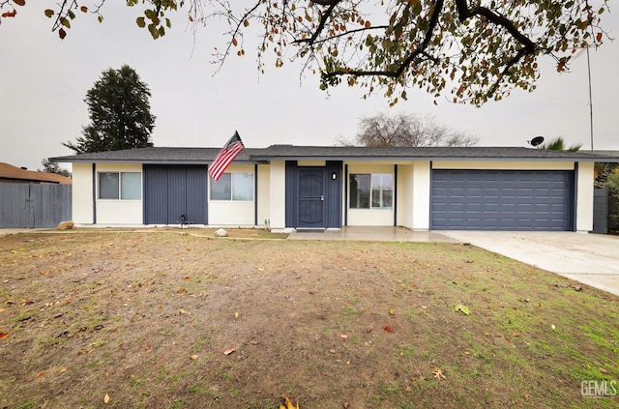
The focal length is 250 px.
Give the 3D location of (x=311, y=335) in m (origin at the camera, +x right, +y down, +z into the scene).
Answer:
(0.02, 1.25, 2.40)

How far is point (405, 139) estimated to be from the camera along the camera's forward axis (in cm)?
2733

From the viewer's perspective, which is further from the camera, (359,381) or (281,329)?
(281,329)

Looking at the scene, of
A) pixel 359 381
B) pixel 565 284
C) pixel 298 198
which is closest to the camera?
pixel 359 381

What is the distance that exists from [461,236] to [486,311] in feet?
20.1

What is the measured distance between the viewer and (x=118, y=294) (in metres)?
3.31

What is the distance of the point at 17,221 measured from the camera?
10.5 metres

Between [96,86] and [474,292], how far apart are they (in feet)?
120

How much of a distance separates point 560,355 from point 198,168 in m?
10.6

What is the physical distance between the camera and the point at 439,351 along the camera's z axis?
220cm

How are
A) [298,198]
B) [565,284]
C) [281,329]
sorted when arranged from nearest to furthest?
[281,329], [565,284], [298,198]

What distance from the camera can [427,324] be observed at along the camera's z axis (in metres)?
2.62

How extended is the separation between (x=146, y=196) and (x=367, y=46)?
985cm

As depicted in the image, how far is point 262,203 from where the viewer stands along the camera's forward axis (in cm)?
1016

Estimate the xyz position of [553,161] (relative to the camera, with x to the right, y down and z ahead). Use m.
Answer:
(8.76, -1.53, 9.05)

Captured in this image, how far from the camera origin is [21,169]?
21531 millimetres

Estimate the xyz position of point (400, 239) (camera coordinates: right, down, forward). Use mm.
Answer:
(2777, 1058, 7664)

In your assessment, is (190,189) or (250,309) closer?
(250,309)

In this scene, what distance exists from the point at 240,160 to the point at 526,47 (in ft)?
27.6

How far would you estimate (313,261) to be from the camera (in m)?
4.94

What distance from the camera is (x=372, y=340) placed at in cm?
233

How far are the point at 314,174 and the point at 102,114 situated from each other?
2999 cm

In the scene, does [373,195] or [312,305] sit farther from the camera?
[373,195]
